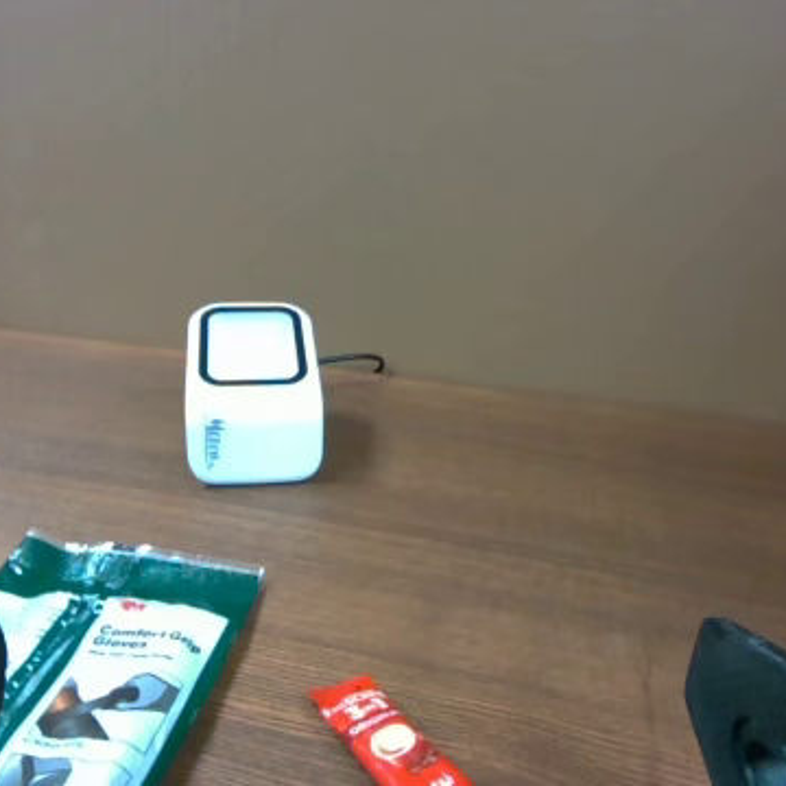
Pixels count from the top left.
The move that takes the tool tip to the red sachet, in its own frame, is 1.6 cm to the right, 17.6 cm down and 12.7 cm forward.
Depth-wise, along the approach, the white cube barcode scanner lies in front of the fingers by 33.4 cm.
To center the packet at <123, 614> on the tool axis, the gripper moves 10.7 cm to the left and 16.5 cm down.
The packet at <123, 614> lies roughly 27.2 cm from the fingertips.
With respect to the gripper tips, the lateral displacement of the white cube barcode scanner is 6.1 cm to the left.
